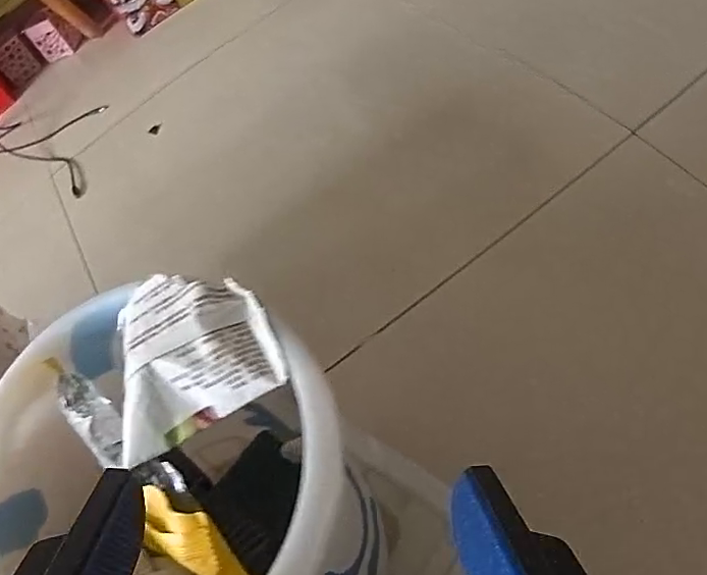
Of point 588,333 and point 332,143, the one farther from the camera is point 332,143.
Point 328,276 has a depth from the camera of 63.9 centimetres.
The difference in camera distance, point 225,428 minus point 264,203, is -33.7 centimetres.
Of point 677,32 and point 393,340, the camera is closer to point 393,340.
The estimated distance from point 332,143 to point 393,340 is 28.1 centimetres.
